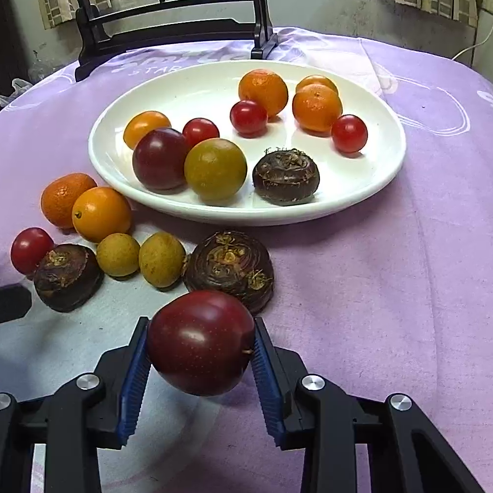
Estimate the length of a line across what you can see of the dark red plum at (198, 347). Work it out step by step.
Physical size ≈ 3.8 cm
Edge pixels: (189, 394), (210, 290)
Apparent size = √((210 - 189)² + (394 - 290)²) = 106 px
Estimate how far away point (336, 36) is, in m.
0.414
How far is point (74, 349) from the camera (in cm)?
14.8
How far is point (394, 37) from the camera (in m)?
0.675
